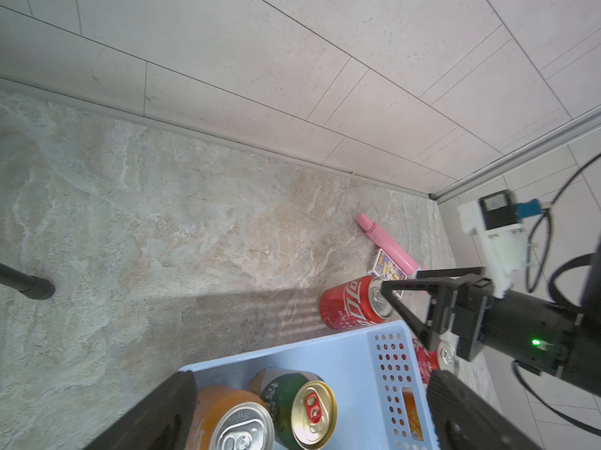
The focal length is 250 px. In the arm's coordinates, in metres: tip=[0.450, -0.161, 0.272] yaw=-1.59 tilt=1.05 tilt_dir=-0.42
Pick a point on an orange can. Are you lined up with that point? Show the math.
Orange can: pixel (232, 422)
Going straight down, the gripper lands at: (186, 373)
Error right in the image ≈ 0.020 m
Error up in the image ≈ -0.032 m
Image right, in the arm's axes = (cos(yaw), sin(yaw)) = (cos(-1.59), sin(-1.59)) = (-0.019, -1.000)
Image up, in the arm's axes = (-sin(yaw), cos(yaw)) = (1.000, -0.019)
Move = error right · image right + error up · image up = 0.020 · (-0.019, -1.000) + (-0.032) · (1.000, -0.019) = (-0.032, -0.019) m
Target = tip + move = (0.450, -0.161) + (-0.032, -0.019) = (0.418, -0.180) m
Distance to move = √((-0.032)² + (-0.019)²) = 0.037 m
Lined up (within 0.02 m)? 0.037 ≥ 0.02, so no
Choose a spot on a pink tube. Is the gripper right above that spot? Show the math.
Pink tube: pixel (375, 231)
Going straight down, the gripper lands at: (186, 373)
Error right in the image ≈ 0.299 m
Error up in the image ≈ 0.235 m
Image right, in the arm's axes = (cos(yaw), sin(yaw)) = (cos(-1.59), sin(-1.59)) = (-0.019, -1.000)
Image up, in the arm's axes = (-sin(yaw), cos(yaw)) = (1.000, -0.019)
Move = error right · image right + error up · image up = 0.299 · (-0.019, -1.000) + 0.235 · (1.000, -0.019) = (0.229, -0.303) m
Target = tip + move = (0.450, -0.161) + (0.229, -0.303) = (0.679, -0.464) m
Distance to move = √(0.229² + (-0.303)²) = 0.380 m
Lined up (within 0.02 m)? 0.380 ≥ 0.02, so no
